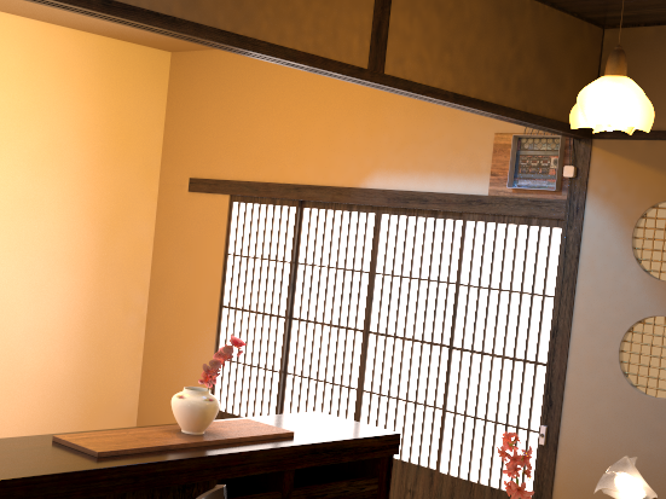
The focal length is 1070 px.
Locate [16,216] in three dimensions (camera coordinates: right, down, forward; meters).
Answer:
(-2.20, -0.23, 7.27)

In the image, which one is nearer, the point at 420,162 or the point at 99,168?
the point at 420,162

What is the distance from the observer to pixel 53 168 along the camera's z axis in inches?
294

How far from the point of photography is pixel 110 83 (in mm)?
7799

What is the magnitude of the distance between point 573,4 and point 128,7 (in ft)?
8.99

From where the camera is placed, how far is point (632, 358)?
6784 millimetres

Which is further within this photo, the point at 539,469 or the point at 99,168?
the point at 99,168

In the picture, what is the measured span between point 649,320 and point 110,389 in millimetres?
3883

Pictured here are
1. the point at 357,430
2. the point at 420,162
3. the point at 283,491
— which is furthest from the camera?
the point at 420,162

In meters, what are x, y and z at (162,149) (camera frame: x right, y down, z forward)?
(-1.32, -0.78, 8.23)

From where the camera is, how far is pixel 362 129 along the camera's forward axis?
6.97 m

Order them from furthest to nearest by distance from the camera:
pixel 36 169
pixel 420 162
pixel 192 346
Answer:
pixel 192 346 > pixel 36 169 > pixel 420 162

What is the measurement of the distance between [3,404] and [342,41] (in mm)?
4256

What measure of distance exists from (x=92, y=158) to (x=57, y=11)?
1.23 m

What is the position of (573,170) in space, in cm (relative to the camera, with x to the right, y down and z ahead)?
(129, -42, 597)

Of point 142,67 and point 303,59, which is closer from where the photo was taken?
point 303,59

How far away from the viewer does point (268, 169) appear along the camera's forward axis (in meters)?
7.49

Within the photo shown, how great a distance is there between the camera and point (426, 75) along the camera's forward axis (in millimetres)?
4771

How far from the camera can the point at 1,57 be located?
279 inches

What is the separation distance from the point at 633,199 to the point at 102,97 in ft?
12.8

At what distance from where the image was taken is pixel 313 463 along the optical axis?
4251 millimetres

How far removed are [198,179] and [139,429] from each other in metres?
4.11

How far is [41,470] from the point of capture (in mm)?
3308
